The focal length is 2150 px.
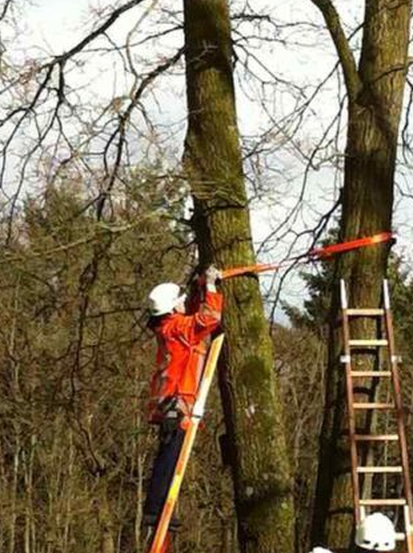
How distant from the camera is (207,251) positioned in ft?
57.7

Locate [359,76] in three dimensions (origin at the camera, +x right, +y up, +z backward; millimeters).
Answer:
(1276, 1668, -18153)

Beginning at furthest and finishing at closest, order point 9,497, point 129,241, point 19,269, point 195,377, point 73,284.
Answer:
point 9,497
point 73,284
point 129,241
point 19,269
point 195,377

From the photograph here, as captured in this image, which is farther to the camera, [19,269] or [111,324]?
[111,324]

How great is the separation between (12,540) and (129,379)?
607cm

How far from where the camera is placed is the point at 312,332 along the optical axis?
148 feet

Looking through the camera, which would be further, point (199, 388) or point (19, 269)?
point (19, 269)

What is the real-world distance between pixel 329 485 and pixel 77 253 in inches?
192

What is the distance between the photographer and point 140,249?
74.7 ft

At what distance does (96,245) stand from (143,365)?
17810mm

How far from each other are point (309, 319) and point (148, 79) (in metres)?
30.5

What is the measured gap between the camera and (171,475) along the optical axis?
15.9 meters

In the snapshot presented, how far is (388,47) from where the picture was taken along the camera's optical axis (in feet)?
59.3

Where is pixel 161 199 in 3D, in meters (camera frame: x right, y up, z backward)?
(-0.37, 0.63, -17.70)

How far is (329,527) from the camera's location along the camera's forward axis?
1698 centimetres

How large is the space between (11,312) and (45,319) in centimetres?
1035

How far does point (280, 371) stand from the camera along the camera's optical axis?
42.4 meters

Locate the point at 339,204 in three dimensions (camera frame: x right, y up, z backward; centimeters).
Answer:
(113, 61, -1843)

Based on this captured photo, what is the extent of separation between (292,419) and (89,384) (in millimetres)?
14143

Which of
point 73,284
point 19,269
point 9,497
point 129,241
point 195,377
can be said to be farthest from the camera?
point 9,497

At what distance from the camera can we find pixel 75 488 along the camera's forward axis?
1591 inches

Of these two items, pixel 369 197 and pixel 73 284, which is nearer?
pixel 369 197

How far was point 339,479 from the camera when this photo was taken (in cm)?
1705
